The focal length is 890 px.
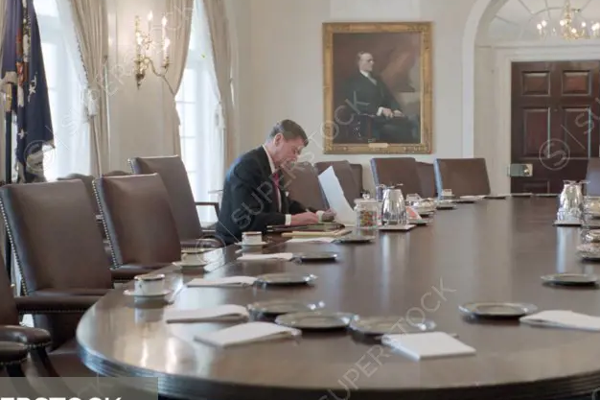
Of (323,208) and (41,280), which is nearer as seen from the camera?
(41,280)

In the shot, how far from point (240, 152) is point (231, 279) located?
680 centimetres

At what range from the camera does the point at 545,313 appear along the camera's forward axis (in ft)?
6.73

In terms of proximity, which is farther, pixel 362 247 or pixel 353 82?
pixel 353 82

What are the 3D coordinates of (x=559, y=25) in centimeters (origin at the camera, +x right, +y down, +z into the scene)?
(288, -194, 973)

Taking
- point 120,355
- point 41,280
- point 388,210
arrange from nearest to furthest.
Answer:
point 120,355, point 41,280, point 388,210

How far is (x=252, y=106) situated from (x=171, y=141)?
7.09ft

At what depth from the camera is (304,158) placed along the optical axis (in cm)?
976

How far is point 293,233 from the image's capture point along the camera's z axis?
3.96m

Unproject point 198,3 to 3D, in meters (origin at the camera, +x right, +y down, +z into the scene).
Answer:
(-0.95, -1.85, 8.48)

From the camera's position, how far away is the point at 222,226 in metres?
4.78

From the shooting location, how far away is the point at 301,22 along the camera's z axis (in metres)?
9.69

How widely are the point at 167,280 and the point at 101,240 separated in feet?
2.48

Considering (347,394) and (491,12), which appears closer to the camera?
(347,394)

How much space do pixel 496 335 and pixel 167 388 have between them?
2.34 ft

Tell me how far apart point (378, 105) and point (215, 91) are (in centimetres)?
184

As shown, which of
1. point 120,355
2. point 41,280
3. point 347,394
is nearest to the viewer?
point 347,394

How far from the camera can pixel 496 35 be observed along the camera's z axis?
9956 millimetres

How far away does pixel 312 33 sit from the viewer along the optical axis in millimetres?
9678

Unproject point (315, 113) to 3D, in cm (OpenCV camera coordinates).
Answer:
(17, -94, 968)

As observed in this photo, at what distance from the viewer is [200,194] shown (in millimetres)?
9000

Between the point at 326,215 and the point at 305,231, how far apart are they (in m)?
0.43

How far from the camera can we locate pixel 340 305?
226 centimetres
